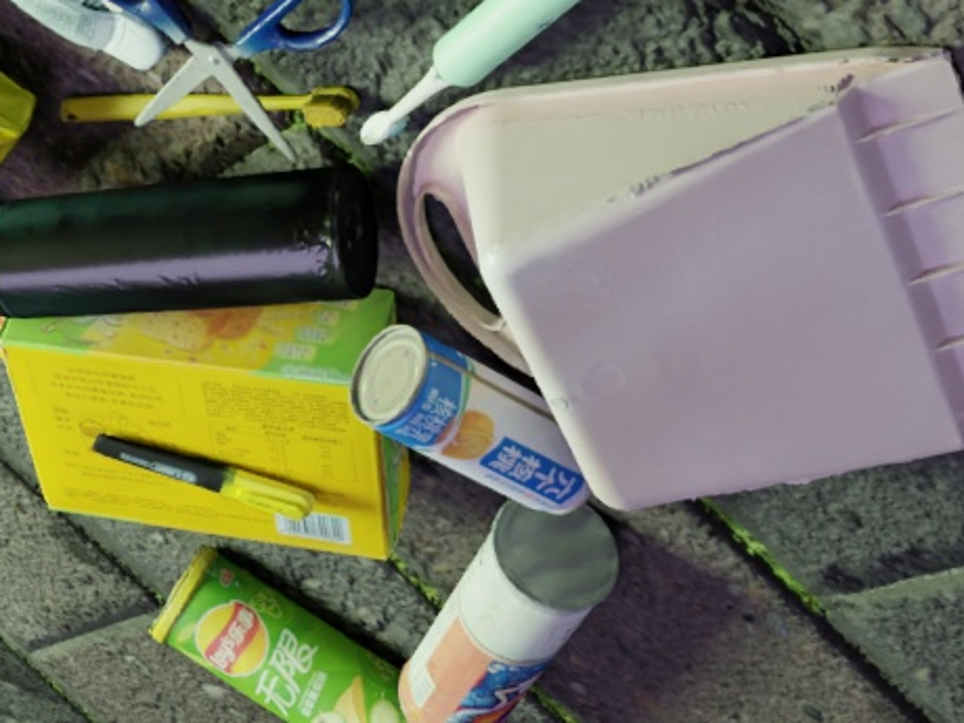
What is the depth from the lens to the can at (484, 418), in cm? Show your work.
Edges: (352, 374), (589, 495)
Real span across the line of sight ~ 13.5 cm
Span in the image = sqrt((589 - 352)**2 + (495 - 374)**2) = 266 px
Focal length ~ 1920 px
Distance from the camera = focal length * real span / span in the image = 1920 * 13.5 / 266 = 97.4 cm
